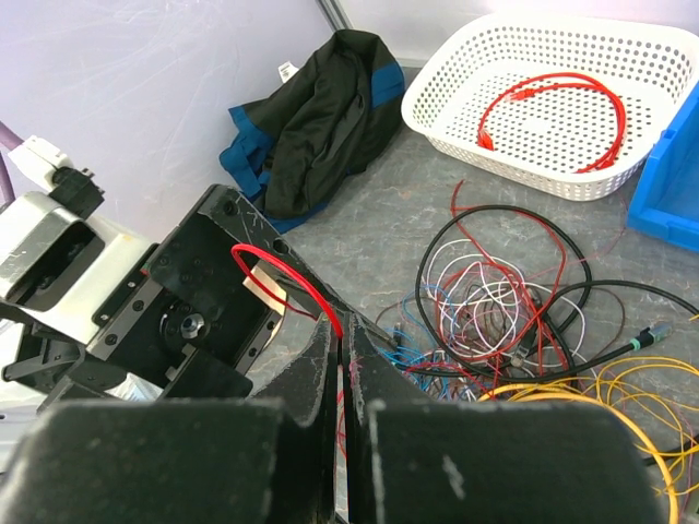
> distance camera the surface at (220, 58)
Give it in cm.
about 74.2 cm
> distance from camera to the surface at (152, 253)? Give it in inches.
about 8.3 in
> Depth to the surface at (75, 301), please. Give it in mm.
about 191 mm
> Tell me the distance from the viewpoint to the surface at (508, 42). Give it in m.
about 0.680 m
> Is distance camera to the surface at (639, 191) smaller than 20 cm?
no
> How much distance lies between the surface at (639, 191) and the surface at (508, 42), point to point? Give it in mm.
about 365 mm
